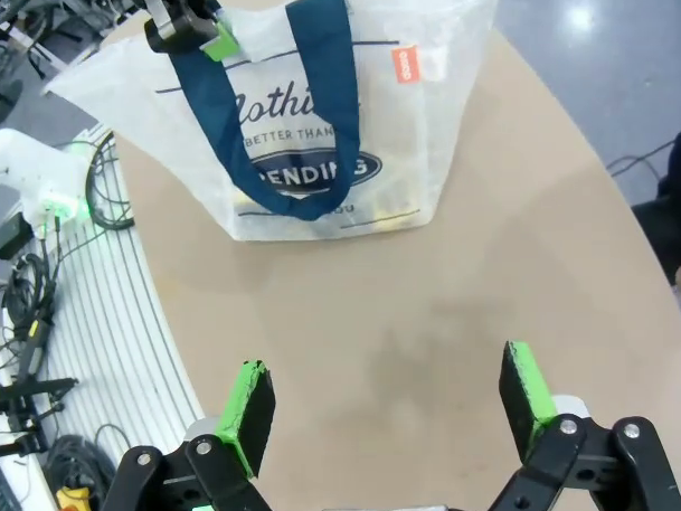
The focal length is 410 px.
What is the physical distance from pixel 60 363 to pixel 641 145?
1975 mm

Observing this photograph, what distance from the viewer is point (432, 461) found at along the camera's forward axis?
0.41 m

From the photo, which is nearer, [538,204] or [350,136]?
[350,136]

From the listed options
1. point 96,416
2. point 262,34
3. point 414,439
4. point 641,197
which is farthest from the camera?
point 641,197

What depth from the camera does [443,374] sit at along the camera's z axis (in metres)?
0.43

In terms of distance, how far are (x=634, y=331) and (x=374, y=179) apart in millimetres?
357

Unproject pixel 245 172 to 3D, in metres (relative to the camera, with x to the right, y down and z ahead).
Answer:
(-0.077, -0.067, 0.317)

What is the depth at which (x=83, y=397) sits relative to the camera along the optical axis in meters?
0.69

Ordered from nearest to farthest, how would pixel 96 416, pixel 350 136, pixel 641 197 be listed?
1. pixel 350 136
2. pixel 96 416
3. pixel 641 197

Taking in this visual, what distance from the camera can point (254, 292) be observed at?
49.1cm

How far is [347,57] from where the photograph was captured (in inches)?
10.03

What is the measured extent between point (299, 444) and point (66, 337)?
23.92 inches

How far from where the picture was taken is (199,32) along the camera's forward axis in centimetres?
19.2

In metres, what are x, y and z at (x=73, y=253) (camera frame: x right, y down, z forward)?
(-0.581, -0.009, 0.749)

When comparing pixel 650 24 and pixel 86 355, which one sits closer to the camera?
pixel 86 355

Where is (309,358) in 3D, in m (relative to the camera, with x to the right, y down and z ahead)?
(-0.037, 0.120, 0.462)

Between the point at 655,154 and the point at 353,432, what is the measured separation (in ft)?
5.16

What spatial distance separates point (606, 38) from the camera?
133.8 cm

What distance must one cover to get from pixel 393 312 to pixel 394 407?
10.9 centimetres

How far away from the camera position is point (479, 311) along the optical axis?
433 mm

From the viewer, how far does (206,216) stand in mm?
526

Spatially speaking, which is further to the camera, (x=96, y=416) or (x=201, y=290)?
(x=96, y=416)

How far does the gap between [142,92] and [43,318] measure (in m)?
0.73
